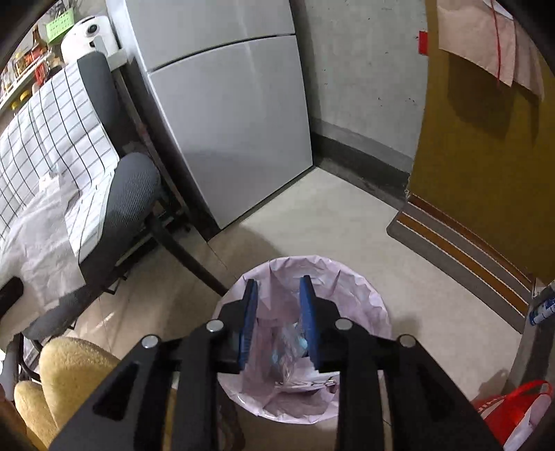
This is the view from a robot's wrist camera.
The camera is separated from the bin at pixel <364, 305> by 31.1 centimetres.
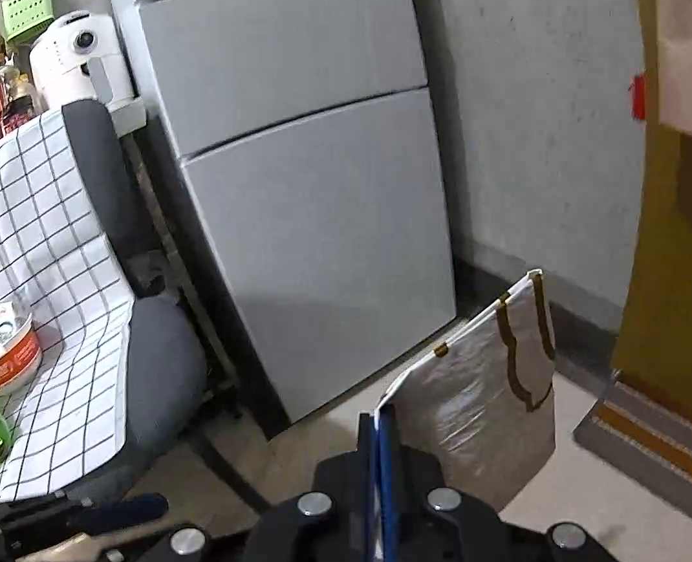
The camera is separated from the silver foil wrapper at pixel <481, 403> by 13.6 centimetres.
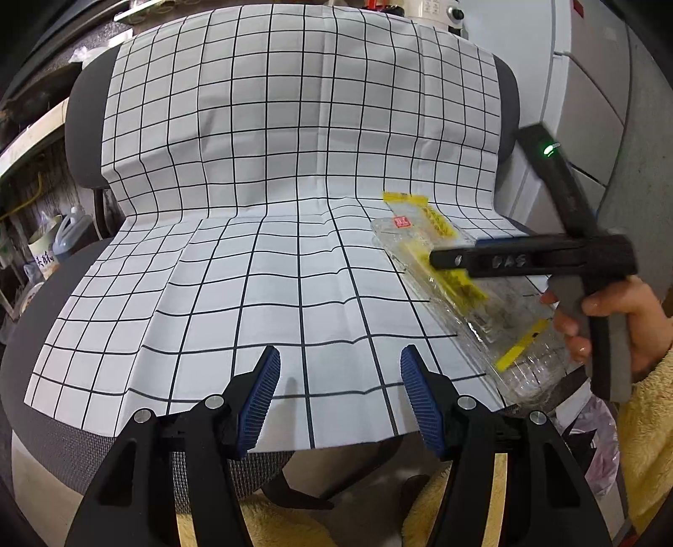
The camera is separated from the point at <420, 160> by 38.4 centimetres.
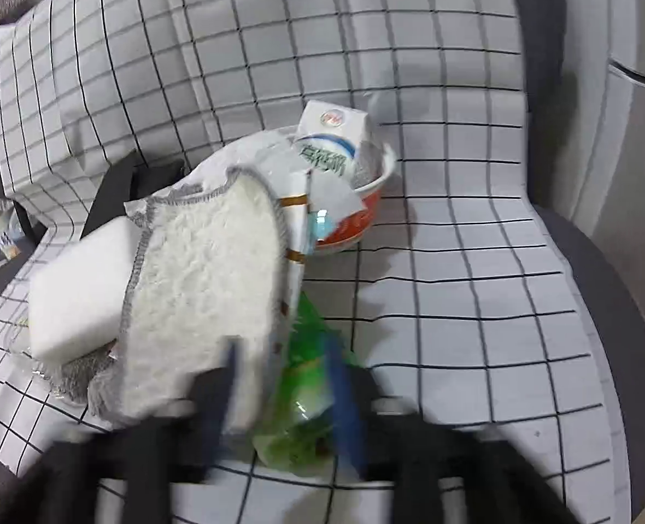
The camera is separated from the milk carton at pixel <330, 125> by 27.7 centimetres.
